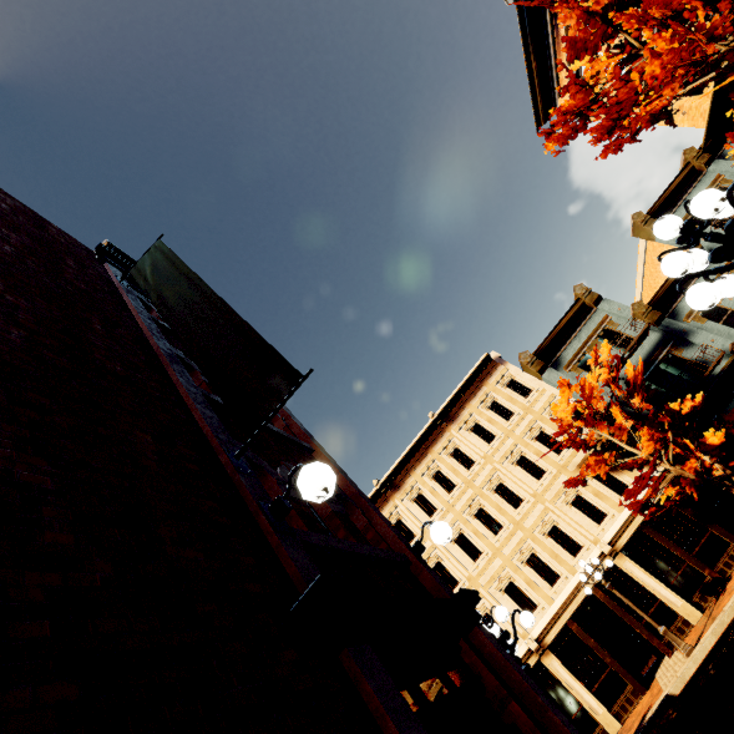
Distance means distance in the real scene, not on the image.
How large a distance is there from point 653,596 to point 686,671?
4302 mm

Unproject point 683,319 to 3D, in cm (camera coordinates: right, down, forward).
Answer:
(1538, -229, 1918)

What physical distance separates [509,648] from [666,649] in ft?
43.6

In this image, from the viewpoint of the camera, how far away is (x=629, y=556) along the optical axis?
16.6 metres

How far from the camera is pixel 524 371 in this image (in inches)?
881

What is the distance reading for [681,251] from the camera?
3.71 meters

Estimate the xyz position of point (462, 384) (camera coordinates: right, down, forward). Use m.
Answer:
(5.57, 1.01, 23.00)

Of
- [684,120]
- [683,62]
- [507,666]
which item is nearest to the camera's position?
[507,666]

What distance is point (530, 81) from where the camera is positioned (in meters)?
17.4

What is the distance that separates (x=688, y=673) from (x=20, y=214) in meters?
19.4

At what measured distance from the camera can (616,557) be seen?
54.7ft

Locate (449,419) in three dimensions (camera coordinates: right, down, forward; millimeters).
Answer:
(4770, 3024, 23002)

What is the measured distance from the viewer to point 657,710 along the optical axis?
38.4ft

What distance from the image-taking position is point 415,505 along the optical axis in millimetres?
21865

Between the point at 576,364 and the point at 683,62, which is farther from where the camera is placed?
the point at 576,364

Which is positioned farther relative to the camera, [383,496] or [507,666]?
[383,496]

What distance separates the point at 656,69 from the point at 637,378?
462 inches

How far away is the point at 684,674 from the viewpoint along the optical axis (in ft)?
38.6

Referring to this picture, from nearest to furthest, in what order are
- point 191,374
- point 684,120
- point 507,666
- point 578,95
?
1. point 507,666
2. point 191,374
3. point 578,95
4. point 684,120

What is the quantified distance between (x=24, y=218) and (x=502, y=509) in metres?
20.2

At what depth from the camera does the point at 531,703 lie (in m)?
4.17

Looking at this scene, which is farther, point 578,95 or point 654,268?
point 654,268

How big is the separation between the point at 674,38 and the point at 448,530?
438 inches
